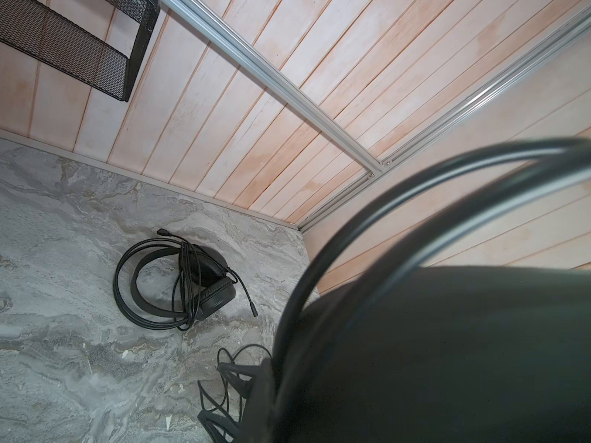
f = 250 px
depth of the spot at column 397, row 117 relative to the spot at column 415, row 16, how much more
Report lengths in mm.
202
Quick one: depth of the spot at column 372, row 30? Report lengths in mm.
538
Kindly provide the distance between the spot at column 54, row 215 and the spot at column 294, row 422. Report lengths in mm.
578
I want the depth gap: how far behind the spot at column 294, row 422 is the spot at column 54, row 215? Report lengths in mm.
366
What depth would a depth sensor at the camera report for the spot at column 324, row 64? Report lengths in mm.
565
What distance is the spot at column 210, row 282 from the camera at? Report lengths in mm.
515
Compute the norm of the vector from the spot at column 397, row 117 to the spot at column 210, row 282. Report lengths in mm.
658
